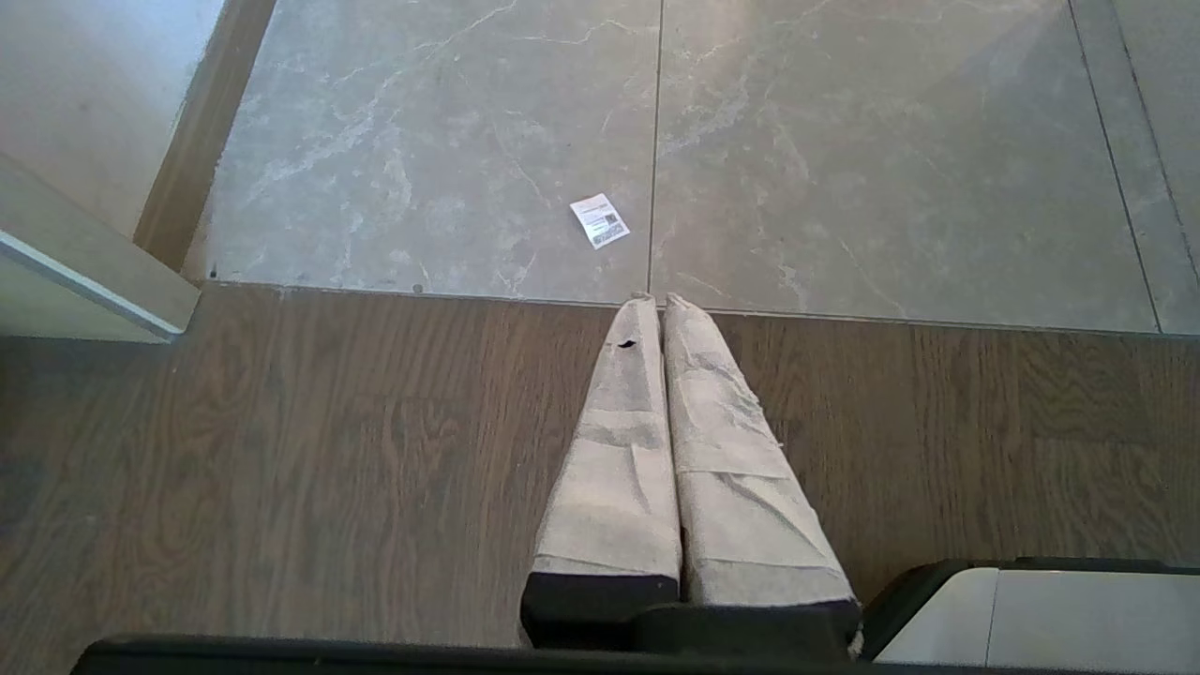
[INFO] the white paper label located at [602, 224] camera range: 78.1 cm.
